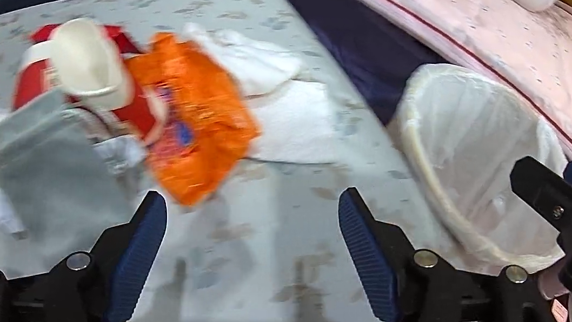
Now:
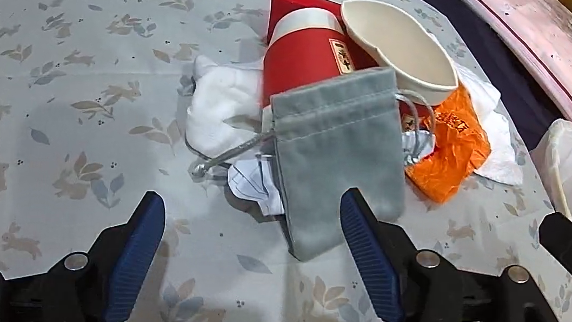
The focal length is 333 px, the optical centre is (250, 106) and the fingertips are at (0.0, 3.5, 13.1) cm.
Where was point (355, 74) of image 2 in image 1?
[25, 103]
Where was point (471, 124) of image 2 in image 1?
[223, 109]
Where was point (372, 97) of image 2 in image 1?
[44, 119]
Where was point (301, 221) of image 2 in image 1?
[37, 237]
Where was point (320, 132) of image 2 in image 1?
[14, 160]
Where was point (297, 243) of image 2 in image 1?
[41, 257]
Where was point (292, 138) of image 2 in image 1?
out of view
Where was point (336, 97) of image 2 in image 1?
[15, 127]
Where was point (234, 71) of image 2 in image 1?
out of view
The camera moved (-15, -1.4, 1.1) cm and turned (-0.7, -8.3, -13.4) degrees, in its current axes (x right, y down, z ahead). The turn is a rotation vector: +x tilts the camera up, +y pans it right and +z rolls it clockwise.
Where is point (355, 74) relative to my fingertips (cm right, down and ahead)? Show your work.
Match in image 1: (25, 103)
Lens distortion: too large to triangulate
Depth ≈ 16.1 cm
Right of the camera ≈ 5.3 cm
Down from the camera ≈ -1.6 cm
Offset = (right, down, depth) - fingertips = (5.3, -1.6, 16.1) - (0.0, 3.5, 13.1) = (5.3, -5.1, 3.0) cm
Would the fingertips close on that exact spot? no
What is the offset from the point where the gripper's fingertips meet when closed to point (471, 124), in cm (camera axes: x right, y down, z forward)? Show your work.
Match in image 1: (223, 109)
Lens distortion: too large to triangulate
Depth ≈ 20.7 cm
Right of the camera ≈ 16.3 cm
Down from the camera ≈ 1.3 cm
Offset = (right, down, depth) - fingertips = (16.3, 1.3, 20.7) - (0.0, 3.5, 13.1) = (16.3, -2.2, 7.6) cm
Would the fingertips close on that exact spot? no
